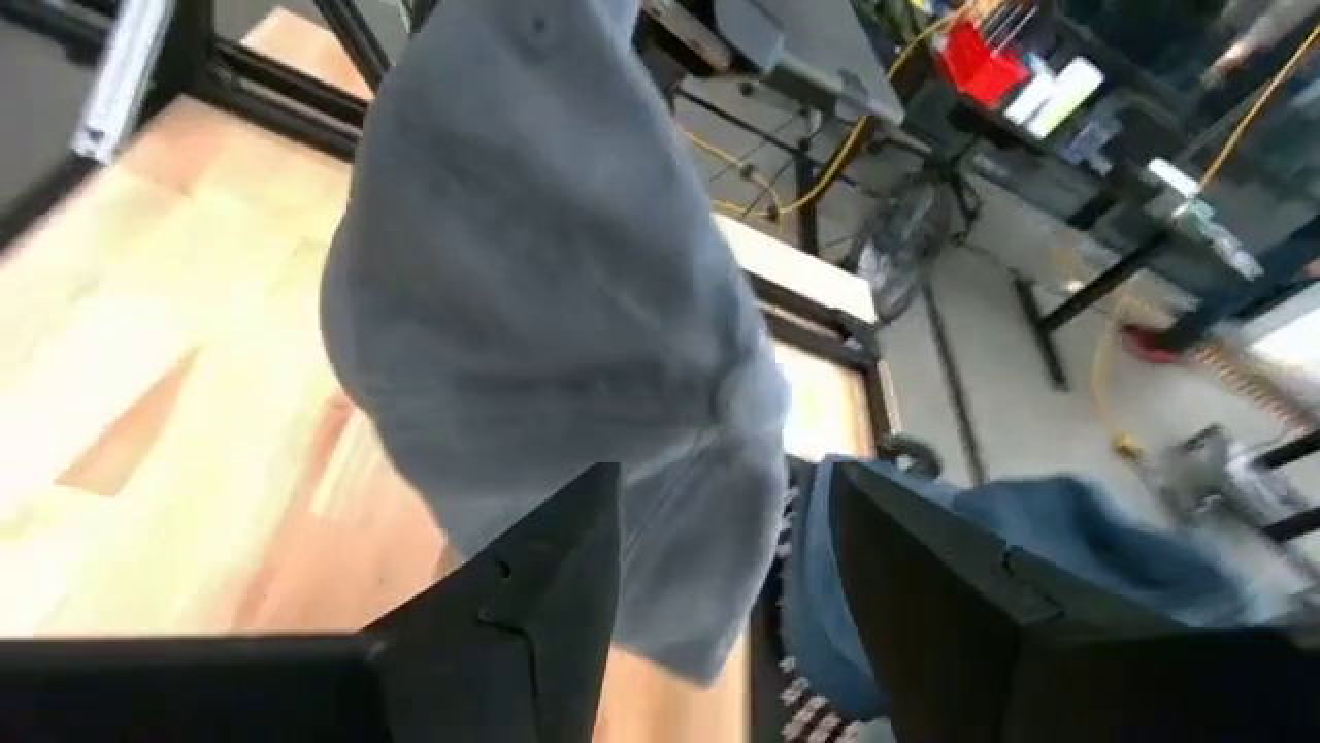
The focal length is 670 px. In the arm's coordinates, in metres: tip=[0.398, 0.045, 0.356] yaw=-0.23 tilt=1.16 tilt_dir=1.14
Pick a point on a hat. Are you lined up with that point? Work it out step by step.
Hat: at (549, 339)
Spot straight below the gripper: below the picture
Error right in the picture: about -0.032 m
Error up in the picture: about 0.036 m
Picture right, in the arm's axes = (cos(yaw), sin(yaw)) = (cos(-0.23), sin(-0.23)) = (0.974, -0.228)
Picture up, in the arm's axes = (-sin(yaw), cos(yaw)) = (0.228, 0.974)
Move = error right * picture right + error up * picture up = -0.032 * (0.974, -0.228) + 0.036 * (0.228, 0.974) = (-0.023, 0.042) m
New position = tip + move = (0.398, 0.045) + (-0.023, 0.042) = (0.375, 0.087) m
Distance to move = sqrt((-0.023)^2 + 0.042^2) = 0.048 m
Lined up (within 0.02 m)? 0.048 >= 0.02, so no
